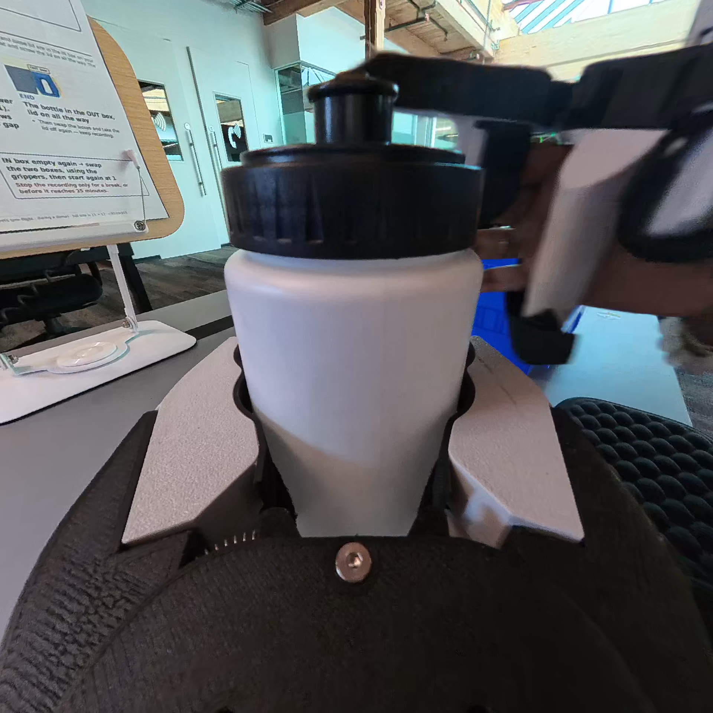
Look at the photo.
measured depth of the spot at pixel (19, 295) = 117.6cm
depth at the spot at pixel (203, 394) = 9.0cm
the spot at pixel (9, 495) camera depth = 22.8cm
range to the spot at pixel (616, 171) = 7.9cm
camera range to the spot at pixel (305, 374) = 6.9cm
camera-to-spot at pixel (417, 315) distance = 6.2cm
